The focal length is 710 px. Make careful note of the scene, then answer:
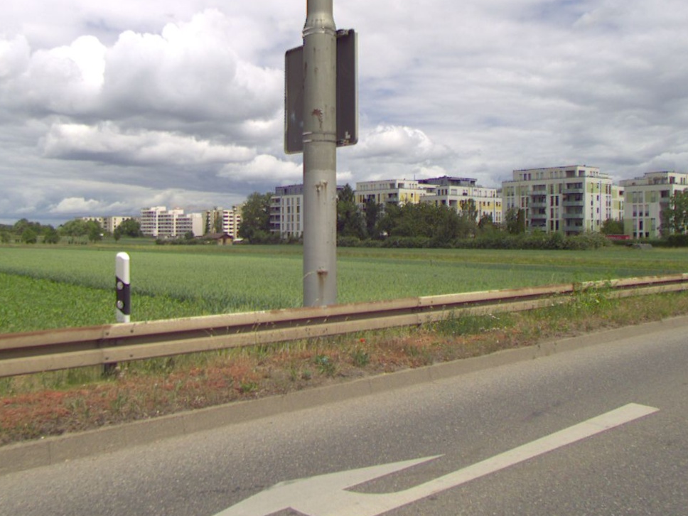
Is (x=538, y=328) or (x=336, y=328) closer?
(x=336, y=328)

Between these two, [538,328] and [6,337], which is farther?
[6,337]

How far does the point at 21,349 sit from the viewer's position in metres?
14.3

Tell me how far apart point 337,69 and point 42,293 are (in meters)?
23.6

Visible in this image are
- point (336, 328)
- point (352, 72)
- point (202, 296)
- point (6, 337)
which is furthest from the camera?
point (202, 296)

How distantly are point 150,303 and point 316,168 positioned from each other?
18.5 metres

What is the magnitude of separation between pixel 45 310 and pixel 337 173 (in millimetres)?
16681

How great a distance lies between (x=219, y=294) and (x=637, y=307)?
16.8 metres

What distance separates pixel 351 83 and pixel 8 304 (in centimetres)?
1953

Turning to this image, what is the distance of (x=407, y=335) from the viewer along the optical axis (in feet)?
26.2

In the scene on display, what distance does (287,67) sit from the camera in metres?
8.73

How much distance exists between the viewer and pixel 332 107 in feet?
25.2

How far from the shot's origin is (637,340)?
387 inches

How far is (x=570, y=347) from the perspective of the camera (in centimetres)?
898

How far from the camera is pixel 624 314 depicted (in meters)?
10.7

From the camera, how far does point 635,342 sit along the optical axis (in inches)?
379

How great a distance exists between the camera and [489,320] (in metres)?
8.90

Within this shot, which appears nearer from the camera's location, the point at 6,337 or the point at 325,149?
the point at 325,149

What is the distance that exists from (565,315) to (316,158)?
171 inches

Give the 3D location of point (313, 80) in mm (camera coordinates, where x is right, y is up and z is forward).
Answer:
(-337, 1867, 7643)

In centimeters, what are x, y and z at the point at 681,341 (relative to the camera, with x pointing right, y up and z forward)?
(434, -103, 981)

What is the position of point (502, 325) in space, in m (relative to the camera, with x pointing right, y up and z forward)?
(1.90, -0.79, 8.94)

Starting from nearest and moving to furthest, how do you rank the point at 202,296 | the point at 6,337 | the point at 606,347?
the point at 606,347 < the point at 6,337 < the point at 202,296
